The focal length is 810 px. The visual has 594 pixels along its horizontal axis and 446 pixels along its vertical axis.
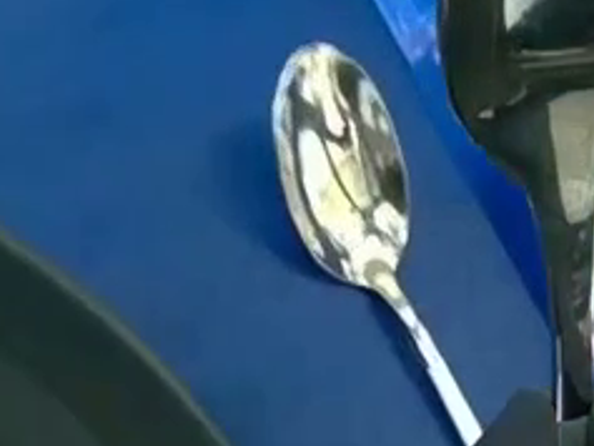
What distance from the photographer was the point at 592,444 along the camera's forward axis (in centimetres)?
8.3

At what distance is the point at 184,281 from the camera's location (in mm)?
197

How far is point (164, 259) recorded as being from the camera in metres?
0.20

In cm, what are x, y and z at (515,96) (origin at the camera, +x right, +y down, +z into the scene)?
(2.7, -1.6, 9.9)

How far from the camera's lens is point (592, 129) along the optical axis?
9.6 centimetres

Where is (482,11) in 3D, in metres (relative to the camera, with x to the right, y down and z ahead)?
(0.023, -0.026, 0.098)

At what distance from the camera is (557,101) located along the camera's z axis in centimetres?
9.7

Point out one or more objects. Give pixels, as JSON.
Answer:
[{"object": "tray", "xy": [11, 1]}, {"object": "spoon", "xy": [342, 164]}]

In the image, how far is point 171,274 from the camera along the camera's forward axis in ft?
0.64

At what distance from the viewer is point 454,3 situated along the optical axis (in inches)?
3.89

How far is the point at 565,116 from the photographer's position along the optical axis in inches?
3.83
